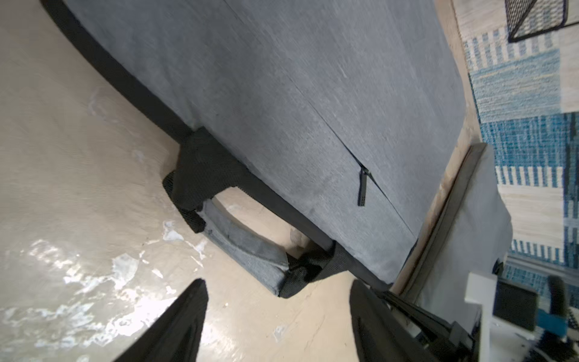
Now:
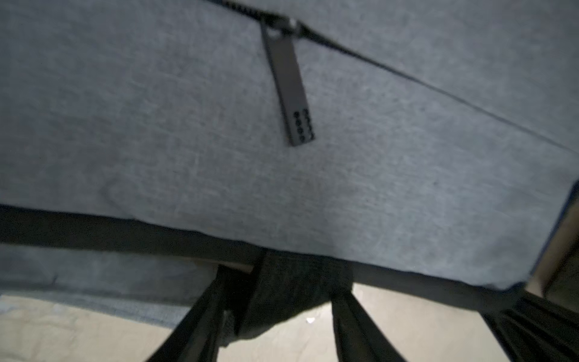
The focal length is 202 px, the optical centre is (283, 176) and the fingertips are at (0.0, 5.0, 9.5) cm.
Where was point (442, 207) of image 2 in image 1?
[382, 242]
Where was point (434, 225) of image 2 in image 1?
[379, 248]
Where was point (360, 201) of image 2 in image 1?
[367, 231]
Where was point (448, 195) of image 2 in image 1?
[384, 238]
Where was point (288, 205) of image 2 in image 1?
[351, 225]
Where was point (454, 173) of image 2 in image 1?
[387, 230]
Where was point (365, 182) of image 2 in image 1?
[369, 225]
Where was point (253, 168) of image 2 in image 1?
[348, 209]
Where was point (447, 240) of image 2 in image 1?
[380, 255]
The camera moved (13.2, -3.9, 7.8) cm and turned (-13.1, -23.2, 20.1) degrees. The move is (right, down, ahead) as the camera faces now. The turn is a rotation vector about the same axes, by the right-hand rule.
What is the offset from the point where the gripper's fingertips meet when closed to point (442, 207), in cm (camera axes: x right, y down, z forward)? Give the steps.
Same point in image 1: (382, 242)
Lens distortion: small
Corrected for the turn = (382, 242) rotated by (13.1, 23.2, -20.1) degrees = (527, 141)
Shift in x = 527 - 442 = 85 px
Pixels from centre = 527 - 283 = 244 px
Depth = (focal length · move right - pixels from centre · move ahead) / shift = (202 · 13.2 - 244 · 7.8) / 85 = (2666.4 - 1903.2) / 85 = 763.2 / 85 = 9.0 cm
Right of the camera = (x - centre x) · depth / focal length = (442 - 283) · 9.0 / 202 = 7.1 cm
Down from the camera = (y - centre y) · depth / focal length = (207 - 176) · 9.0 / 202 = 1.4 cm
Offset = (right, down, depth) - fingertips = (7.1, 1.4, 9.0) - (0.0, 5.0, 9.5) = (7.1, -3.6, -0.5) cm
Between the fingers? no
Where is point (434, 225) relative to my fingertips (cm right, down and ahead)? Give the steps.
Same point in image 1: (379, 248)
Lens distortion: small
Corrected for the turn = (379, 248) rotated by (13.1, 23.2, -20.1) degrees = (523, 150)
Shift in x = 523 - 434 = 89 px
Pixels from centre = 523 - 283 = 240 px
Depth = (focal length · move right - pixels from centre · move ahead) / shift = (202 · 13.2 - 240 · 7.8) / 89 = (2666.4 - 1872) / 89 = 794.4 / 89 = 8.9 cm
Right of the camera ≈ 6.6 cm
Down from the camera ≈ 2.0 cm
Offset = (right, down, depth) - fingertips = (6.6, 2.0, 8.9) - (0.0, 5.0, 9.5) = (6.6, -3.0, -0.6) cm
Between the fingers? no
